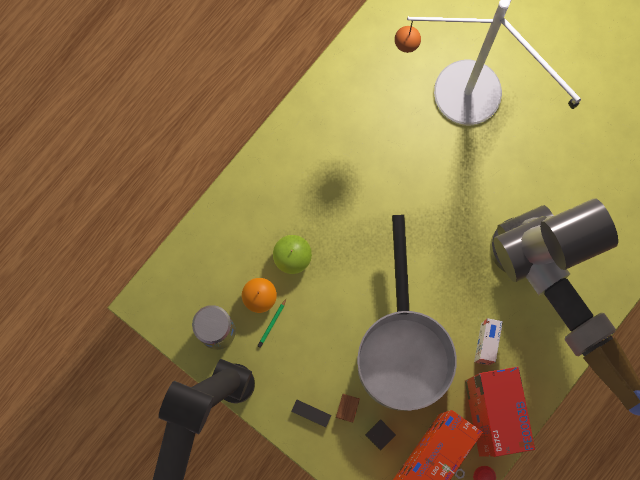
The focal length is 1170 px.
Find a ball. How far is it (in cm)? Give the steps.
Pixel: (407, 40)
Endpoints: (398, 48), (416, 30)
Size in the image = sqrt((416 - 398)^2 + (48 - 30)^2) = 25 px
Actual size: about 4.1 cm
Distance from the camera = focal length * actual size / size in the image = 1170 * 4.1 / 25 = 191.9 cm
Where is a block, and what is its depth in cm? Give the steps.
Pixel: (311, 413)
Endpoints: (294, 405), (328, 421)
Size in the image = sqrt((328 - 294)^2 + (421 - 405)^2) = 38 px
Actual size: about 6.5 cm
Distance from the camera = focal length * actual size / size in the image = 1170 * 6.5 / 38 = 200.1 cm
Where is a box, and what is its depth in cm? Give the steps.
Pixel: (500, 412)
Endpoints: (491, 371), (507, 454)
Size in the image = sqrt((507 - 491)^2 + (454 - 371)^2) = 85 px
Actual size: about 13.5 cm
Distance from the camera = focal length * actual size / size in the image = 1170 * 13.5 / 85 = 185.8 cm
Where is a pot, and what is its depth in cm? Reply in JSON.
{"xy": [405, 347], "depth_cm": 209.4}
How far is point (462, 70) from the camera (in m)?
2.176
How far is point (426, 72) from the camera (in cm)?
219.0
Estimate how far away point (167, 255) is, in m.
2.127
